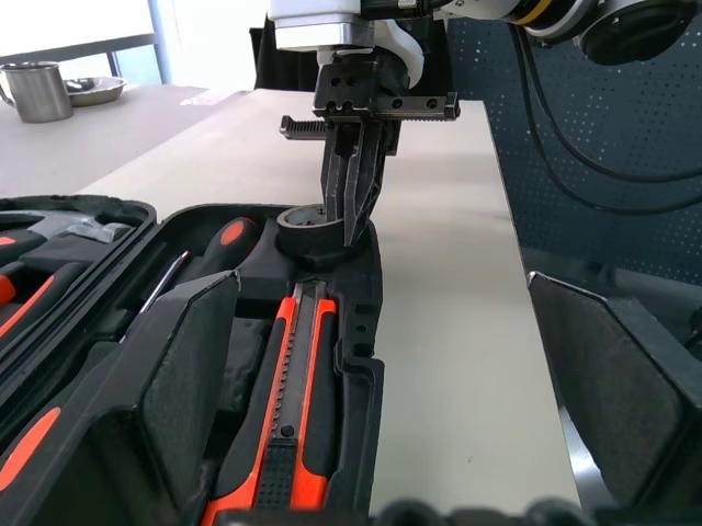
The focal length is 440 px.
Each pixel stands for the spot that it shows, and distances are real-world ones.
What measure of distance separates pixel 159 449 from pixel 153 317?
0.074 ft

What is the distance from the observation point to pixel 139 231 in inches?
10.43

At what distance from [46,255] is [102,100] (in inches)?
21.31

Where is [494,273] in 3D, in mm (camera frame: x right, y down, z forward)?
(91, 5, 269)

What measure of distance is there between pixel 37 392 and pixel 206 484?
3.18 inches

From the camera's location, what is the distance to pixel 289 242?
9.74 inches

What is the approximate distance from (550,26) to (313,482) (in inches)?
12.09

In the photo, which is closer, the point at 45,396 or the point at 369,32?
the point at 45,396

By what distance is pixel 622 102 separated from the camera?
0.988 metres

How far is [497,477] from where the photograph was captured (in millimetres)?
159

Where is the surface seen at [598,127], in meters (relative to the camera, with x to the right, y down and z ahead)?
(0.608, -0.337, 1.039)

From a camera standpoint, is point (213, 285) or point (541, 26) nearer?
point (213, 285)

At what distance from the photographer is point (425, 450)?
0.168 m

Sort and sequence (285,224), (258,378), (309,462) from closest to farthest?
(309,462)
(258,378)
(285,224)

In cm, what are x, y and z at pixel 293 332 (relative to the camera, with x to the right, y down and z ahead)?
(-2.5, 3.1, 19.9)

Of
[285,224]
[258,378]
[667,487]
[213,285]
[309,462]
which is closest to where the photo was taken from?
[667,487]

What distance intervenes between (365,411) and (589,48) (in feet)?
0.922

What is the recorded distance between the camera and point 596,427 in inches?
3.04

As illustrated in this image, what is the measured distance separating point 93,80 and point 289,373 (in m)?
0.761

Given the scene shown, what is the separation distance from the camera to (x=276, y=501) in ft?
0.452

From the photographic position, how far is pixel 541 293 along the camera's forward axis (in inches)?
3.96

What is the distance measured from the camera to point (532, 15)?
10.65 inches

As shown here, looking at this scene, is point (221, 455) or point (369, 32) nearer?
point (221, 455)
